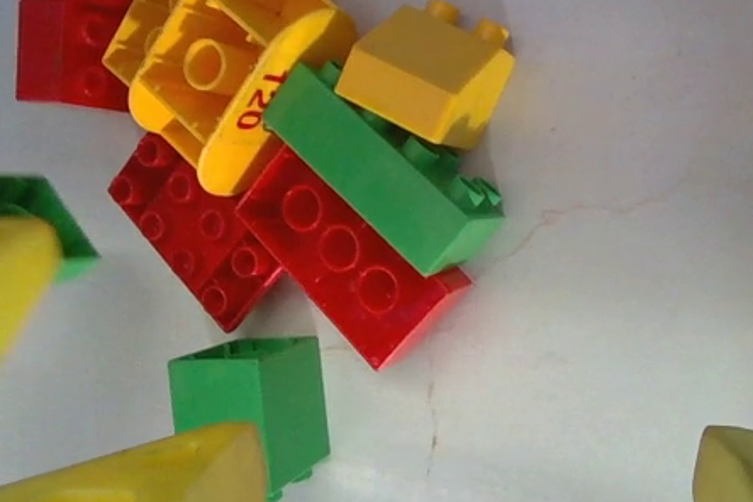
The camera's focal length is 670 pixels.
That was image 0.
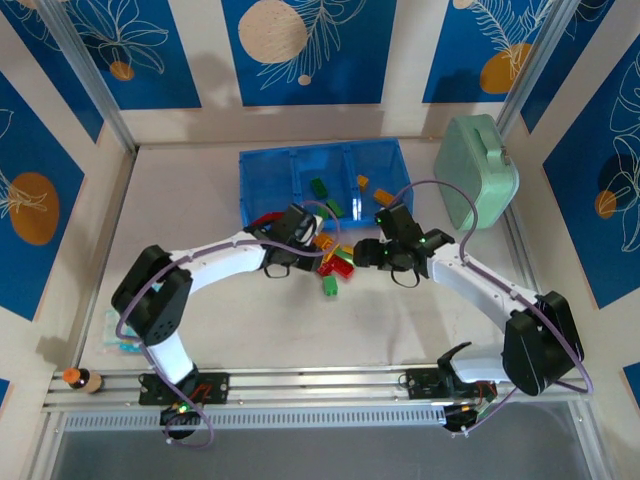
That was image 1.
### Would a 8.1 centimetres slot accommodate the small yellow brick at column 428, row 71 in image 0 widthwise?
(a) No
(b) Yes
(b) Yes

